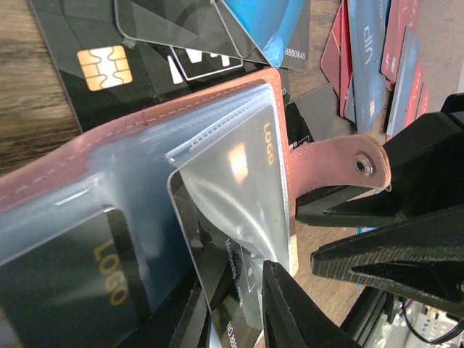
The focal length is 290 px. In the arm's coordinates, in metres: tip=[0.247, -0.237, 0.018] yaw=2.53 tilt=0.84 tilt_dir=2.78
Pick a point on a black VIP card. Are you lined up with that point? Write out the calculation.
Black VIP card: at (73, 291)
Going straight down, the gripper lands at: (236, 280)
Error right in the image: about -0.047 m
Error up in the image: about 0.022 m (measured in the arm's xy plane; from this camera angle, the point appears below the landing spot)
Image right, in the arm's axes = (cos(yaw), sin(yaw)) = (cos(2.53), sin(2.53)) = (-0.819, 0.574)
Image up, in the arm's axes = (-sin(yaw), cos(yaw)) = (-0.574, -0.819)
Move = error right * image right + error up * image up = -0.047 * (-0.819, 0.574) + 0.022 * (-0.574, -0.819) = (0.026, -0.045) m
Target = tip + move = (0.247, -0.237) + (0.026, -0.045) = (0.273, -0.282) m
Distance to move = sqrt(0.026^2 + (-0.045)^2) = 0.052 m
Lined up (within 0.02 m)? 0.052 >= 0.02, so no
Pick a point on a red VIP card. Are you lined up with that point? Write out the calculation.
Red VIP card: at (330, 56)
Going straight down, the gripper lands at: (236, 280)
Error right in the image: about 0.084 m
Error up in the image: about 0.080 m
Image right, in the arm's axes = (cos(yaw), sin(yaw)) = (cos(2.53), sin(2.53)) = (-0.819, 0.574)
Image up, in the arm's axes = (-sin(yaw), cos(yaw)) = (-0.574, -0.819)
Move = error right * image right + error up * image up = 0.084 * (-0.819, 0.574) + 0.080 * (-0.574, -0.819) = (-0.115, -0.017) m
Target = tip + move = (0.247, -0.237) + (-0.115, -0.017) = (0.132, -0.254) m
Distance to move = sqrt((-0.115)^2 + (-0.017)^2) = 0.116 m
Lined up (within 0.02 m)? 0.116 >= 0.02, so no
